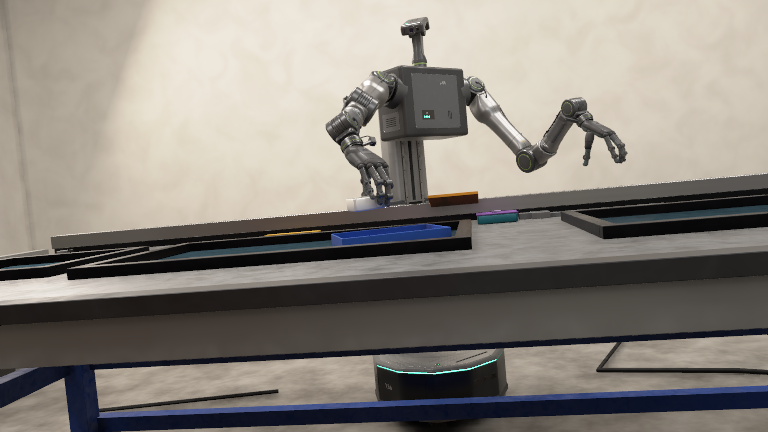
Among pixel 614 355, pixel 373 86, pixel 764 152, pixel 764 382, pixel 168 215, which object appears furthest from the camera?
pixel 168 215

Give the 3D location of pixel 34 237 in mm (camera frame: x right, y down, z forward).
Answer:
(-3714, 228, 6470)

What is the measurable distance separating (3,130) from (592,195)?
622.7 cm

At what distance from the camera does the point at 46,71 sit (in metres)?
6.341

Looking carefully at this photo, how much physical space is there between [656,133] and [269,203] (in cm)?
371.3

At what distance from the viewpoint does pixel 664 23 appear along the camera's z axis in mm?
5466

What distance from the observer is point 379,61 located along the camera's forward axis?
584.6cm

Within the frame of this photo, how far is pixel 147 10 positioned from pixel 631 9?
467.2 cm

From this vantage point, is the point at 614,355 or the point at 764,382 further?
the point at 614,355

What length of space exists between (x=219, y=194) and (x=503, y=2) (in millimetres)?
3323

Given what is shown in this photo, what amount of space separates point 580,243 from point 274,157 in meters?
5.081

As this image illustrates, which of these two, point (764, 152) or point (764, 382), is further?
point (764, 152)

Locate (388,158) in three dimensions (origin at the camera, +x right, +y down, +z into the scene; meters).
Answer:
(0.020, -0.256, 2.713)

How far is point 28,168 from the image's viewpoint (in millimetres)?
6434

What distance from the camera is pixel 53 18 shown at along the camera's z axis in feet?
20.657

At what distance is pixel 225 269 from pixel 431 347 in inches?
43.12

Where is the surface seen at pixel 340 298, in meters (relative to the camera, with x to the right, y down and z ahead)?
(-0.058, 0.110, 0.811)

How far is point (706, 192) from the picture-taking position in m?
2.062

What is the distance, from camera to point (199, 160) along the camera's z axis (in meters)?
6.161

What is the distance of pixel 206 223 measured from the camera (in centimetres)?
232.1

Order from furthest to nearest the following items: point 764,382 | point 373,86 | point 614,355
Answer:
point 614,355 → point 764,382 → point 373,86

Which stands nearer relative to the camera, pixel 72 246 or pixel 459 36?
pixel 72 246

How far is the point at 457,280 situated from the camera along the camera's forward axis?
2.584 ft
